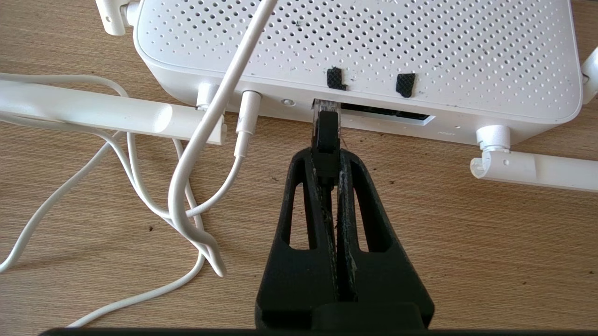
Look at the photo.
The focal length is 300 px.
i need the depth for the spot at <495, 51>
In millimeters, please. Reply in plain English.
Relative to the camera, the spot at <495, 51> sits at a depth of 132 mm.

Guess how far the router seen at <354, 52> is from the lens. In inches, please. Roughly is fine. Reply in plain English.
From the viewpoint of this photo, the router seen at <354, 52> is 5 in away.

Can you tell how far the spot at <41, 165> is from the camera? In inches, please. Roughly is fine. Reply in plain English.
The camera sees the spot at <41, 165> at a depth of 5 in.

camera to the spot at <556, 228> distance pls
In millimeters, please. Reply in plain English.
The spot at <556, 228> is at a depth of 154 mm.

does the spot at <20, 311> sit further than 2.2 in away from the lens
Yes

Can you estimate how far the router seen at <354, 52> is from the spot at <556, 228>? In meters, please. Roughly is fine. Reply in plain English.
A straight line from the spot at <556, 228> to the router seen at <354, 52> would be 0.14 m long.

